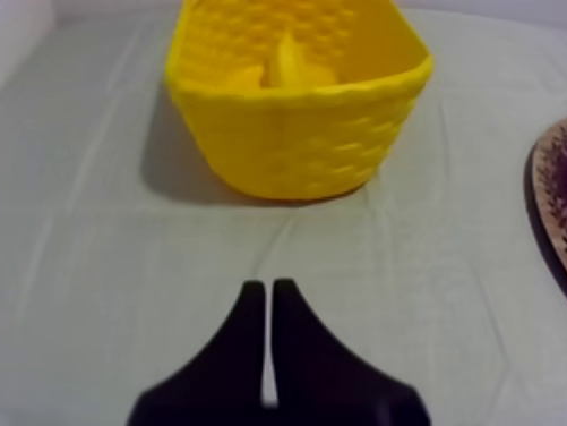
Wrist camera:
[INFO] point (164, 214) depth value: 0.356 m
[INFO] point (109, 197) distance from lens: 0.371 m
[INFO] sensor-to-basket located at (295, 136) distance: 0.290 m
